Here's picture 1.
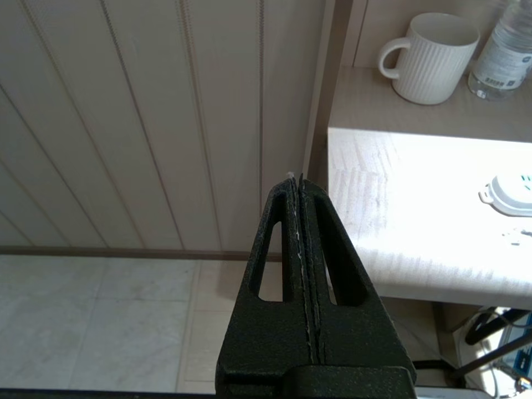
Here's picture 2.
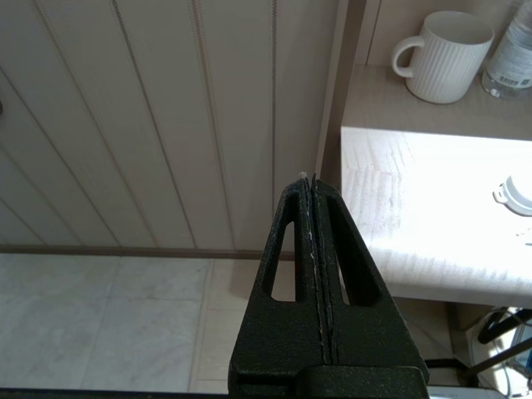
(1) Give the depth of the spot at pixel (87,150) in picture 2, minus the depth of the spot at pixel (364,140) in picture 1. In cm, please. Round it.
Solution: 39 cm.
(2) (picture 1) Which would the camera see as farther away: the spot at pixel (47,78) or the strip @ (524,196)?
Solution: The spot at pixel (47,78).
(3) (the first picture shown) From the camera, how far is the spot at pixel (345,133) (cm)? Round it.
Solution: 50 cm.
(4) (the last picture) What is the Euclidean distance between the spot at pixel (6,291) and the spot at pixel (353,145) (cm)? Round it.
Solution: 128 cm.
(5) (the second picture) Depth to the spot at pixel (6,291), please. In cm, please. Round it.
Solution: 121 cm.
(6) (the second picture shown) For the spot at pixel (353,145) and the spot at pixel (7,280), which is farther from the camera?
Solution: The spot at pixel (7,280).
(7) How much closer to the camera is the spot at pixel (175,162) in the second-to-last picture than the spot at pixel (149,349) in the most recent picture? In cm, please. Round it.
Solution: 20 cm.
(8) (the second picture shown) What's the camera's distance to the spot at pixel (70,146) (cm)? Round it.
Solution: 87 cm.
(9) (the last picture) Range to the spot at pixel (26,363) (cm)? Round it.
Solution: 106 cm.
